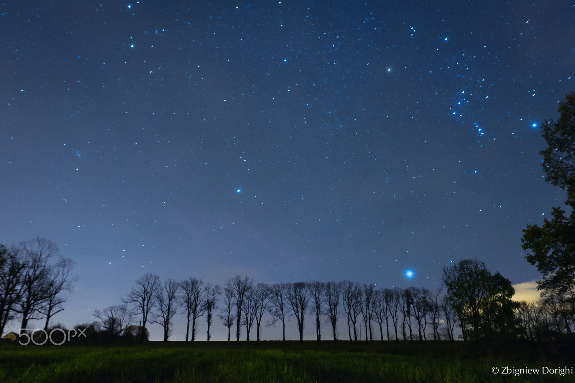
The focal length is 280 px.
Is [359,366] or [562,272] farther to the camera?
[562,272]

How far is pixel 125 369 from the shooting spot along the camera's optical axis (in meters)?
13.4

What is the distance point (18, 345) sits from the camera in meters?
27.1

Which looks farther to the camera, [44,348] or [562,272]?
[44,348]

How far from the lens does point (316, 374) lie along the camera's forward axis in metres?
13.7

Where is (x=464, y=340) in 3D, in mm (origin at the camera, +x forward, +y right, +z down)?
(34897, 22071, 18564)

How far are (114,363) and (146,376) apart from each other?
330 centimetres

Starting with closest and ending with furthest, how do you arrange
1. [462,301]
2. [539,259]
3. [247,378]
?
[247,378] < [539,259] < [462,301]

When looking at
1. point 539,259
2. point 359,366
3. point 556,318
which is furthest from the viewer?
point 556,318

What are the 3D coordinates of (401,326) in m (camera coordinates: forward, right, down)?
(79.00, 32.12, 38.21)

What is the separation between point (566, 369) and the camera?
15.1 meters

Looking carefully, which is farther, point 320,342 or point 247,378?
point 320,342

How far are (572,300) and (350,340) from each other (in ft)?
202

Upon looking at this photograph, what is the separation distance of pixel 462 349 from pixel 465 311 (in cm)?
1433

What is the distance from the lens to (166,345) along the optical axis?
4451cm

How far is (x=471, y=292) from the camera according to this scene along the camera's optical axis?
1684 inches

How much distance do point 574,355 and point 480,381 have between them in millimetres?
13874

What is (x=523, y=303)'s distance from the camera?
232 feet

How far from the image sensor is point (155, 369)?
13767 mm

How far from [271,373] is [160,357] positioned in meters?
9.18

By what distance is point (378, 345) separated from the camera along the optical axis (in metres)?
53.4

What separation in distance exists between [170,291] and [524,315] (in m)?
83.4

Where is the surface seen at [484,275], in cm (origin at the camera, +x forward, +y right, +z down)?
(4374, 3089, 1306)
